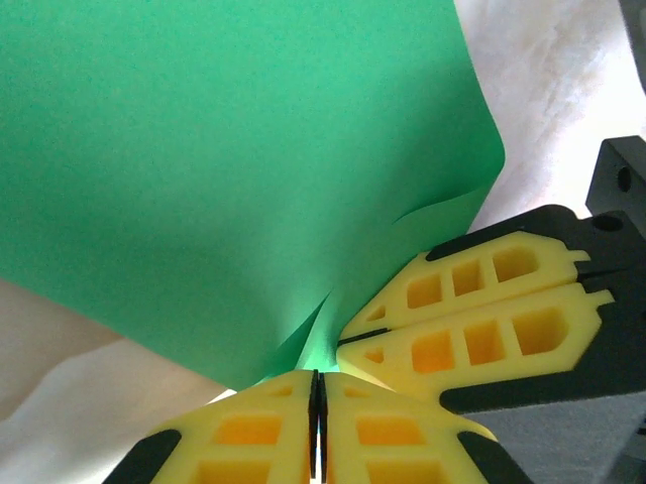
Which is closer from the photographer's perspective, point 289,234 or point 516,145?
point 289,234

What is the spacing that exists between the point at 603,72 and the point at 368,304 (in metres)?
0.139

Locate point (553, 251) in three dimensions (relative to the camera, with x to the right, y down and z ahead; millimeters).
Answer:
(57, 1, 94)

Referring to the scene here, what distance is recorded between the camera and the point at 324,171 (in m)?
0.087

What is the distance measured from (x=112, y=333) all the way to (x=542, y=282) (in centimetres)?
9.1

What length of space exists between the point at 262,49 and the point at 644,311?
0.281 feet

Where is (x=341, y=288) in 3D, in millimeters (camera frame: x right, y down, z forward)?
(7, 12, 106)

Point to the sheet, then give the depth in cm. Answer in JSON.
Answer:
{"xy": [222, 151], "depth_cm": 7.1}

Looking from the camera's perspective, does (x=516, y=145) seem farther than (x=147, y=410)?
Yes

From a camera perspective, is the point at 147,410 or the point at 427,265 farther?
the point at 427,265

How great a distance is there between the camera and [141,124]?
6.1 centimetres

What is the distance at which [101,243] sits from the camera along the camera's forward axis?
6.4 centimetres

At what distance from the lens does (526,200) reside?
0.523 ft

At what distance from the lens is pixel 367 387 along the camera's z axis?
0.080 m

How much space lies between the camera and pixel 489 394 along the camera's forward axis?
7.9cm

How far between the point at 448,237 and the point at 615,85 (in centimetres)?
11.9

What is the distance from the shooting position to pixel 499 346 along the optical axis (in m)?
0.088

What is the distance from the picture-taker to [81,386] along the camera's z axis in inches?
2.82
